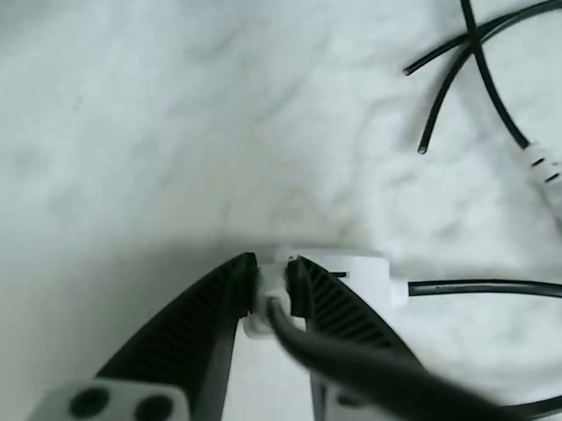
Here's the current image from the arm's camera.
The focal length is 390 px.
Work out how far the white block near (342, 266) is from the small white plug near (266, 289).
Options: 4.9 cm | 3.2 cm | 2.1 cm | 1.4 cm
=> 3.2 cm
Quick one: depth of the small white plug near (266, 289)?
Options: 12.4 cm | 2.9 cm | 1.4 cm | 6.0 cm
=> 12.4 cm
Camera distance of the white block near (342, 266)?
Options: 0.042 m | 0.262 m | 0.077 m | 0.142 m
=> 0.142 m
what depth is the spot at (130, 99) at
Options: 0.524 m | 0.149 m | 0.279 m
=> 0.149 m
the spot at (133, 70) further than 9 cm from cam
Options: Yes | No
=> Yes
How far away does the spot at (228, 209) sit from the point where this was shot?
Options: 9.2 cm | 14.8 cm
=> 14.8 cm
